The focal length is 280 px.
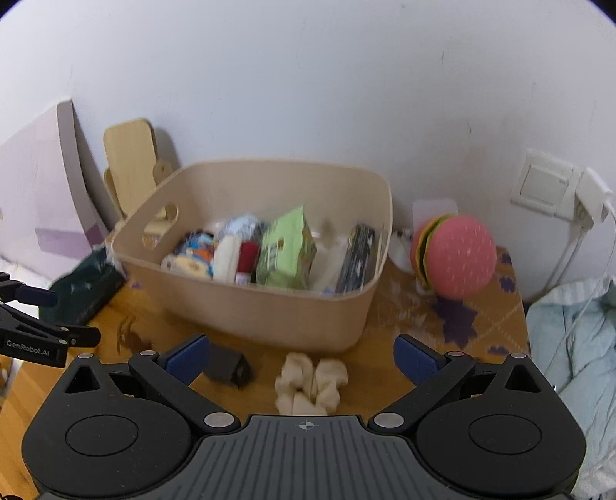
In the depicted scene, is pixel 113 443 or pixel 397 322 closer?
pixel 113 443

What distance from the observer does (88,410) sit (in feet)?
0.159

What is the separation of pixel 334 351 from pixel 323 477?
236mm

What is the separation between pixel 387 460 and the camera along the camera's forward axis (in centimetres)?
4.3

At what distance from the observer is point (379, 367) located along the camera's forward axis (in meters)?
0.266

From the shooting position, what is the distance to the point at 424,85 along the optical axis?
0.821 ft

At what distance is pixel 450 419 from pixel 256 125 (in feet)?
1.248

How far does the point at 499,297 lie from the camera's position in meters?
0.301

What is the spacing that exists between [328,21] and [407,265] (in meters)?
0.312

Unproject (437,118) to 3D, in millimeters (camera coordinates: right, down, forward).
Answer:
(160, -170, 270)

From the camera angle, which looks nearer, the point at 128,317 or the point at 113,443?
the point at 113,443

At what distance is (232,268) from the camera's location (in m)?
0.269

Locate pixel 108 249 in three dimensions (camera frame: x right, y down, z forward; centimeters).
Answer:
(-26.0, -2.5, 33.4)

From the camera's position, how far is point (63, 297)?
0.283m

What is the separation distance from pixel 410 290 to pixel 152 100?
466 millimetres

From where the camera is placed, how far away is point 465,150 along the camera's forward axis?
0.281m

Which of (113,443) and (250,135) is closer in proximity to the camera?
(113,443)
